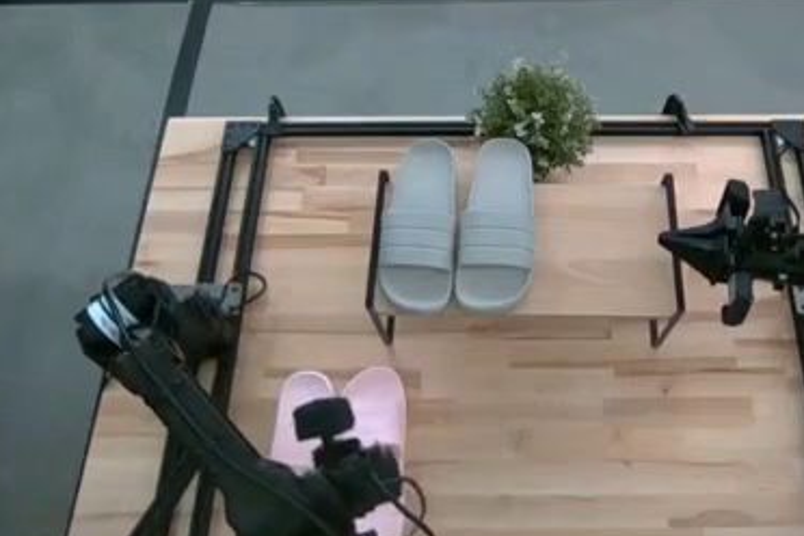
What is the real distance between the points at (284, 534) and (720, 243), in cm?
51.6
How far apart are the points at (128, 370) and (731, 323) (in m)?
0.581
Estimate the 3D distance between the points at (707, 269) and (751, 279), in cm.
7.4
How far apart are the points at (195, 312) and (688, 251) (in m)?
0.626
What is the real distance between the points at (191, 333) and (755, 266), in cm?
70.0
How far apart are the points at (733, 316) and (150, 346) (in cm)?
56.3
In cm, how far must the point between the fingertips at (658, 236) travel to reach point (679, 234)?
2.4
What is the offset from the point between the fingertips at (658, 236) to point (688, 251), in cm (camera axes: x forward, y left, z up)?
-1.3, -3.1, -1.7
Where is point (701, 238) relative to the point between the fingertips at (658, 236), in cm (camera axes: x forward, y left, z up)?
-1.9, -4.4, -0.2
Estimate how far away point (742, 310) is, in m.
0.706
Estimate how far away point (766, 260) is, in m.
0.746
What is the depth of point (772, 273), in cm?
75.1
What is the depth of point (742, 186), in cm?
81.0
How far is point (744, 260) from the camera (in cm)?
75.0
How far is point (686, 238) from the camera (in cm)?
77.2
